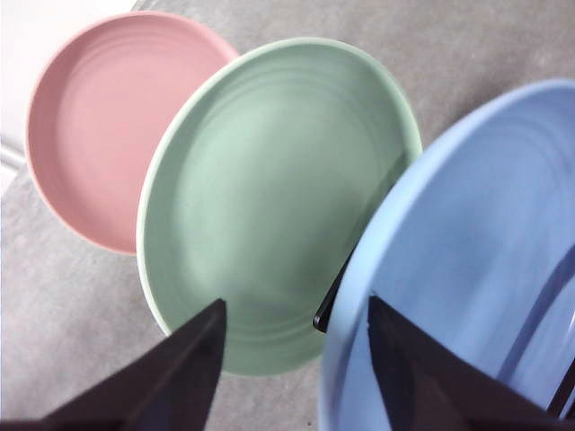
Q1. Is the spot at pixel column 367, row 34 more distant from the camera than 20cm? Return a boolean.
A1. true

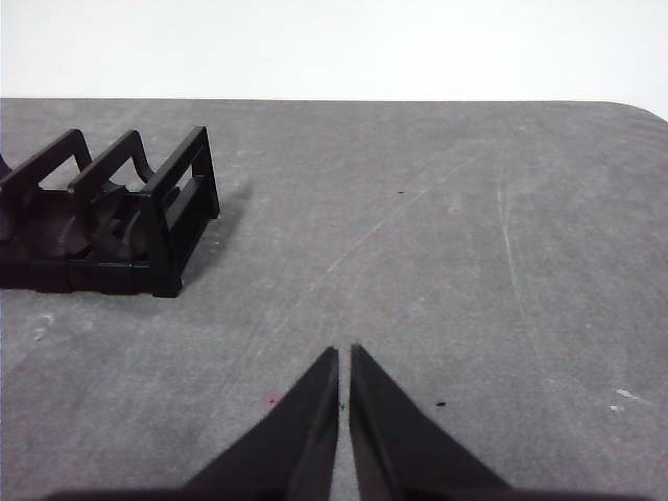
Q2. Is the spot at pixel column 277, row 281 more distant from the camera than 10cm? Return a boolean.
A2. true

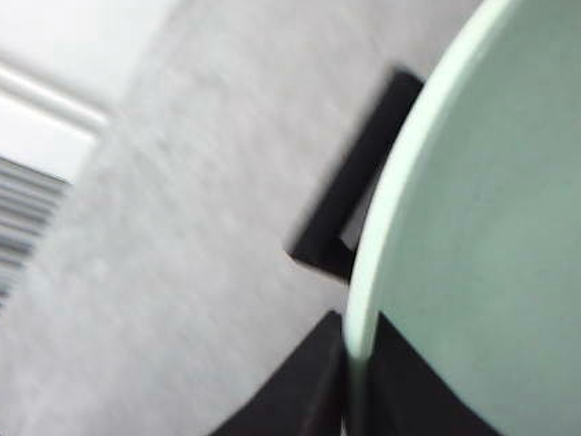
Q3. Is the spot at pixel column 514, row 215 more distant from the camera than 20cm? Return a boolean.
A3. false

